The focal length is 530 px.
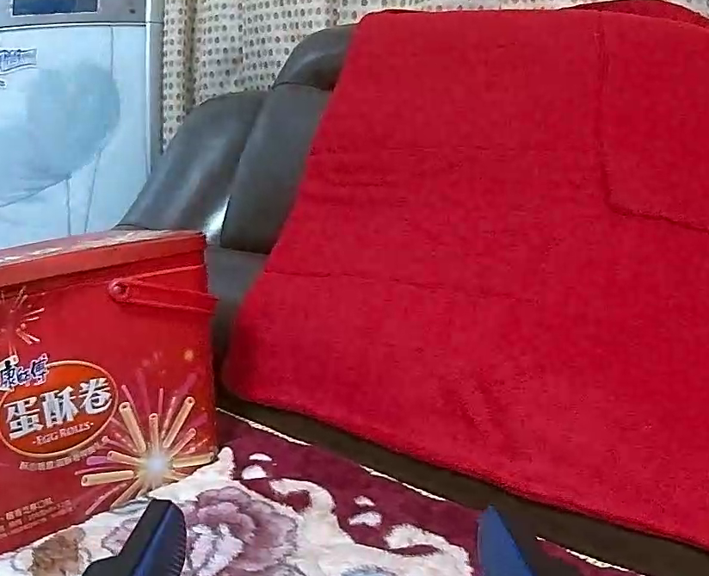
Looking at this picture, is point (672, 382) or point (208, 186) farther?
point (208, 186)

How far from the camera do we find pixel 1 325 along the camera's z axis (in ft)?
0.970

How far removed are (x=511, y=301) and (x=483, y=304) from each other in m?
0.025

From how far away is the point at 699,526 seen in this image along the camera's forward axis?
0.321m

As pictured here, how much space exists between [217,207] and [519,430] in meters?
0.563

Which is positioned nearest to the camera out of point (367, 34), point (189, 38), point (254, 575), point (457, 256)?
point (254, 575)

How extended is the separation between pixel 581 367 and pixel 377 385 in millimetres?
187

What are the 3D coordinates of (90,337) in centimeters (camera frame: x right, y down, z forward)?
(-19.2, 3.1, 35.3)

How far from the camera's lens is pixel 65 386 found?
33.9cm

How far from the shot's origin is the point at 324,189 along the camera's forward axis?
617 mm

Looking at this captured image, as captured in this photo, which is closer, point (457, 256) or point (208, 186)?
point (457, 256)

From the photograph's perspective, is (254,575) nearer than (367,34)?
Yes

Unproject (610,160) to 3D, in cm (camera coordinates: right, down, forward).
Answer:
(24.8, -13.1, 46.5)

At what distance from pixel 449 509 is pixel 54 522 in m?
0.320

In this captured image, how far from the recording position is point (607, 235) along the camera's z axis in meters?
0.445

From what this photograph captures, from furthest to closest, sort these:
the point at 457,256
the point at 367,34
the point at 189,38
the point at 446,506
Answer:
the point at 189,38, the point at 367,34, the point at 457,256, the point at 446,506

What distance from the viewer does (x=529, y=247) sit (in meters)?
0.476

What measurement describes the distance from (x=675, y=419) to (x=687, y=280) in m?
0.121

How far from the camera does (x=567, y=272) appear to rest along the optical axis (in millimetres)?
450

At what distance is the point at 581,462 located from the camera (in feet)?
1.257

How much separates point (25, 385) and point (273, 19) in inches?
32.39

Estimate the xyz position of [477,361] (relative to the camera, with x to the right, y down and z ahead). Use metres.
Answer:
(0.109, 0.062, 0.453)

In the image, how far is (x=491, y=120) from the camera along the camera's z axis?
54.3 centimetres
